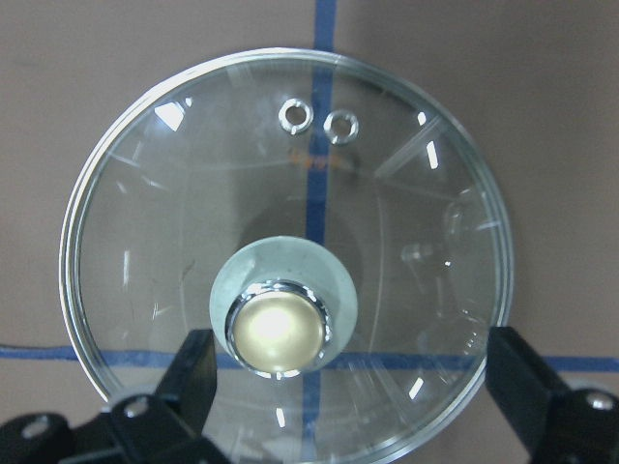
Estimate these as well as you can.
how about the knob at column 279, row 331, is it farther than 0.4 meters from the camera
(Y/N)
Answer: N.
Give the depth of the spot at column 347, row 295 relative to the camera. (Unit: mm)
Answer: Around 196 millimeters.
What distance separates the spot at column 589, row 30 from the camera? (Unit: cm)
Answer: 21.4 centimeters.
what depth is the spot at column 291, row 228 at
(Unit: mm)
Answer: Its depth is about 226 millimeters.
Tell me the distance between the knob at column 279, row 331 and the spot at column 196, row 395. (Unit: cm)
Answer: About 4.8 centimeters, straight-line.
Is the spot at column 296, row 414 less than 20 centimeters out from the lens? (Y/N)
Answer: N.
